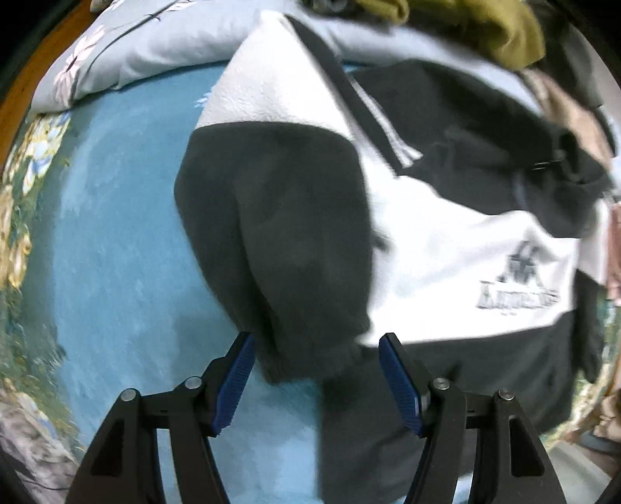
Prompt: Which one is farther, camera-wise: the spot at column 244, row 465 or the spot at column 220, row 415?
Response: Between the spot at column 220, row 415 and the spot at column 244, row 465, the one that lies farther from the camera is the spot at column 244, row 465.

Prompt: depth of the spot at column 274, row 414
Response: The depth of the spot at column 274, row 414 is 16.2 centimeters.

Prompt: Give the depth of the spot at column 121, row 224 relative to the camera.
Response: The depth of the spot at column 121, row 224 is 16.0 centimeters.

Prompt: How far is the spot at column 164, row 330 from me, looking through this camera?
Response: The scene depth at the spot at column 164, row 330 is 15.8 centimeters.

